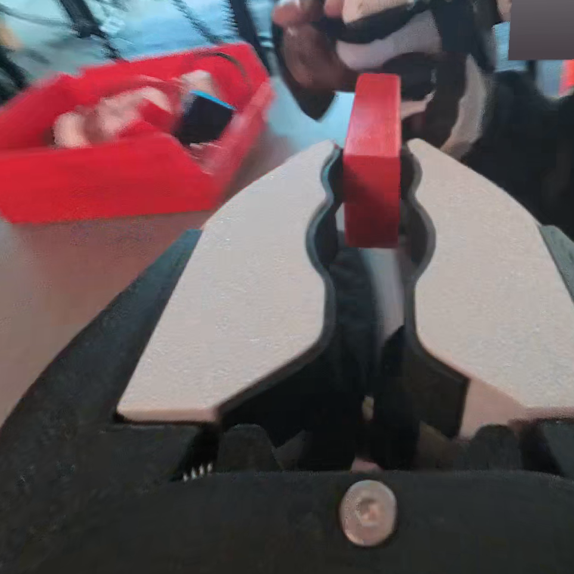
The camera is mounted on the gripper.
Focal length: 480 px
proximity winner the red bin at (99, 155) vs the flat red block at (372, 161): The flat red block.
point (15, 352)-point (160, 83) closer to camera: Point (15, 352).
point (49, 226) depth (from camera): 59 centimeters.
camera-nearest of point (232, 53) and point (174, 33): Point (232, 53).
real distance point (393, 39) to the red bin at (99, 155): 35 centimeters.
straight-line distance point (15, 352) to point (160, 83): 30 centimeters.
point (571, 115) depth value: 32 centimeters.
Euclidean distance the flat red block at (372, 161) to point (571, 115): 31 centimeters.
